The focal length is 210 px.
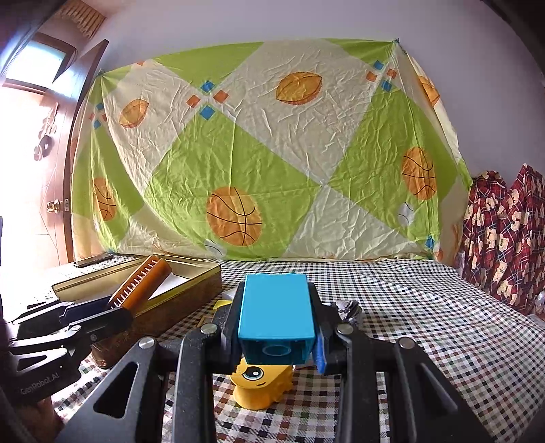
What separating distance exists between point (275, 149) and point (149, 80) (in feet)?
1.84

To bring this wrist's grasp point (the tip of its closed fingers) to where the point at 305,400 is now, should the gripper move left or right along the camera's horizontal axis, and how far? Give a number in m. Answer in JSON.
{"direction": "right", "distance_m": 0.025}

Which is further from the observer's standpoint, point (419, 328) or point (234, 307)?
point (419, 328)

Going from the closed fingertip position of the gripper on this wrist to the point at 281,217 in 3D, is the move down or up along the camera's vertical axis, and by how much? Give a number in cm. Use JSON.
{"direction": "up", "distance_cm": 8.1}

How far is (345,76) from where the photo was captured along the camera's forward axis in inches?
18.81

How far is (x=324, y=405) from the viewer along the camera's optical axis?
127mm

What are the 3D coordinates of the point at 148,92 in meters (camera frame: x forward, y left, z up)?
(0.506, 0.444, 0.498)

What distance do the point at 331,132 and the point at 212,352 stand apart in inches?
22.43

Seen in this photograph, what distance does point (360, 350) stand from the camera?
0.208 feet

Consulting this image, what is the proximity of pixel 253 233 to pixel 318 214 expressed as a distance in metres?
0.18

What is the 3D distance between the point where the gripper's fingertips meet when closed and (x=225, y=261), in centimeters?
48.4

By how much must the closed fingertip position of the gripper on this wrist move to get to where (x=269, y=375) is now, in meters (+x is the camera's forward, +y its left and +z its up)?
(0.008, 0.005, -0.074)

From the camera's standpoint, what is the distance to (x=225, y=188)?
539 mm

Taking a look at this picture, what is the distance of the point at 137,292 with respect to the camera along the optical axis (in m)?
0.13

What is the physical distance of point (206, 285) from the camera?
0.33 metres

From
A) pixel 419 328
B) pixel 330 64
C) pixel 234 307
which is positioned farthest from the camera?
pixel 330 64

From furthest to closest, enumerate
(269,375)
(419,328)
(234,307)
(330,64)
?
(330,64) > (419,328) > (269,375) > (234,307)

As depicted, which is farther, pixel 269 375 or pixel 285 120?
pixel 285 120

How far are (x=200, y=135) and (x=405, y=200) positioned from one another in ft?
2.00

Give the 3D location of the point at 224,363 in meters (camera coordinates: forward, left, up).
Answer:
(0.064, 0.018, -0.047)

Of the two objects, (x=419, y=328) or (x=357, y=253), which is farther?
(x=357, y=253)

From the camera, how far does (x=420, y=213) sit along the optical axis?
502 mm

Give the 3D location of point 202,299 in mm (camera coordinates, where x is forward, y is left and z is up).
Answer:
(317, 119, -106)

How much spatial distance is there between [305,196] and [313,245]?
13.1 cm

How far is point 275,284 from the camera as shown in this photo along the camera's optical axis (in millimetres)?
100

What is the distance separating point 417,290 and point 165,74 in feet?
3.13

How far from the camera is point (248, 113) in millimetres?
510
